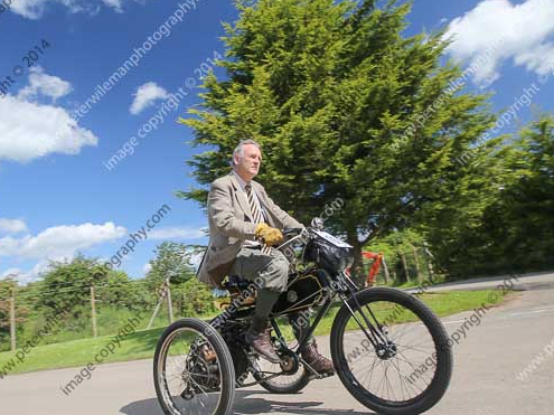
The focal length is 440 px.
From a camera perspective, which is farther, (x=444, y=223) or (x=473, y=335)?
(x=444, y=223)

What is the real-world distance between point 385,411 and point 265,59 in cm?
1122

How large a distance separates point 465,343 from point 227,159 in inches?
310

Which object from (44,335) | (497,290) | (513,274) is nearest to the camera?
(497,290)

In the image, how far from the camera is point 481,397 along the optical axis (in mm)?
3002

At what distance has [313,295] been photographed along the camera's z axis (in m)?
3.13

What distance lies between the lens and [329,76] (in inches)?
480

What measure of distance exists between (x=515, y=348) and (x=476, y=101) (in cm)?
944

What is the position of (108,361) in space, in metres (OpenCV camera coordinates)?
(-3.08, 2.80, 7.93)

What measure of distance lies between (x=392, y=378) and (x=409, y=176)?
9127 millimetres

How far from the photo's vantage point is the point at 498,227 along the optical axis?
18809 mm

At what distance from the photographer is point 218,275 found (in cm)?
341

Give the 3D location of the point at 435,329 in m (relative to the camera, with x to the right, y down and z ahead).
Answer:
(0.92, 0.71, 2.65)

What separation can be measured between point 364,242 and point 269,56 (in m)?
5.87

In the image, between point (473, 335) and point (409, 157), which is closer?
point (473, 335)

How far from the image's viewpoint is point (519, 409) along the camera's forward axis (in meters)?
2.66

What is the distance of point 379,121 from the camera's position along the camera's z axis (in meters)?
11.7

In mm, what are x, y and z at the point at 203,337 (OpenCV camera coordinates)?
(-523, 909, 3100)

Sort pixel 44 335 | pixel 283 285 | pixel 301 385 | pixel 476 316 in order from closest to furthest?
pixel 283 285
pixel 301 385
pixel 476 316
pixel 44 335

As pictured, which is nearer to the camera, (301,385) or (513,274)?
(301,385)

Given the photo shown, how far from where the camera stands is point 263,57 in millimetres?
12767

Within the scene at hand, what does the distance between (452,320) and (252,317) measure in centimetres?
547

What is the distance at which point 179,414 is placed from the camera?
10.4 ft
